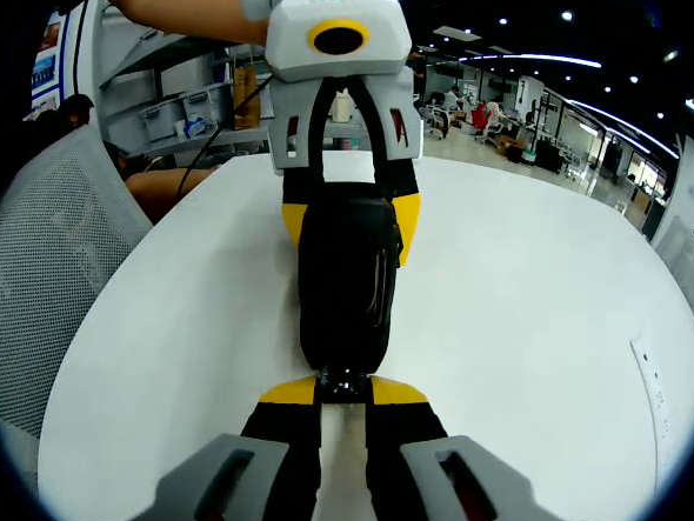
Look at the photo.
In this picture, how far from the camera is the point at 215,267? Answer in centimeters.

I'd say 20.1 centimeters.

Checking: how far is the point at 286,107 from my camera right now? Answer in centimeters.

The point at 286,107 sits about 13.1 centimeters away.

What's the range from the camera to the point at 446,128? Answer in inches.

Roughly 147.0 inches from the viewpoint.

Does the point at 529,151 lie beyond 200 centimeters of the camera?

yes

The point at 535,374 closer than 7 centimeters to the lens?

no

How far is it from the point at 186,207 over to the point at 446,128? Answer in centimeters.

Best guess: 458.5 centimeters.

